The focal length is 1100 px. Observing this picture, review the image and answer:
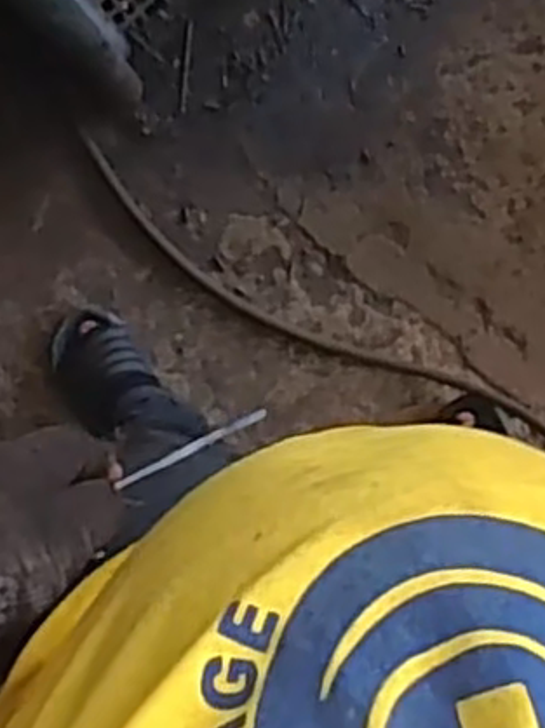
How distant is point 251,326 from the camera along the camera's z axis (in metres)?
1.298

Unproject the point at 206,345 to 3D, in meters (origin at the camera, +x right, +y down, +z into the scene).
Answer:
(-0.076, -0.023, 1.303)

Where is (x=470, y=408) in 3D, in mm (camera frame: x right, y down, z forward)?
(225, 50, 1247)

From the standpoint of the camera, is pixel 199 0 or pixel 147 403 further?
pixel 199 0

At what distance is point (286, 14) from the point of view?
129.6 centimetres

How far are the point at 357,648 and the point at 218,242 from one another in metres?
1.043

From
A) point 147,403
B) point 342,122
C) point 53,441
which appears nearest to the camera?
point 53,441

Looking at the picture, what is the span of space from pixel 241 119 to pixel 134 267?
0.215 metres

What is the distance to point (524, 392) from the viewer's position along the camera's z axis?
125.1 centimetres

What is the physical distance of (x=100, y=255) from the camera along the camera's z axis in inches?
52.02

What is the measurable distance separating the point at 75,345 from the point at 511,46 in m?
0.620

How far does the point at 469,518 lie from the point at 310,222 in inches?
39.23

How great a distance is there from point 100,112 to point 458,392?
536mm

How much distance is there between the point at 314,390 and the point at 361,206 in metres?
0.223

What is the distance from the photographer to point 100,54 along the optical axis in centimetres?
113.6

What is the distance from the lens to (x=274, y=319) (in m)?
1.294

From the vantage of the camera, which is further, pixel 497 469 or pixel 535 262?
pixel 535 262

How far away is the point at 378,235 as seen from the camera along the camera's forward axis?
1.280 meters

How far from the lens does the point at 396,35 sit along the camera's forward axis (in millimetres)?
1280

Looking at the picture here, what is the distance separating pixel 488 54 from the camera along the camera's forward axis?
126.8 centimetres

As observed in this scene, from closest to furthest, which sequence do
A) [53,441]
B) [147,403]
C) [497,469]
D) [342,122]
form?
[497,469] → [53,441] → [147,403] → [342,122]

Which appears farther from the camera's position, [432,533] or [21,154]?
[21,154]

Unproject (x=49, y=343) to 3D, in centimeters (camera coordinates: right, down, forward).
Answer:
(-25.9, -2.6, 132.5)
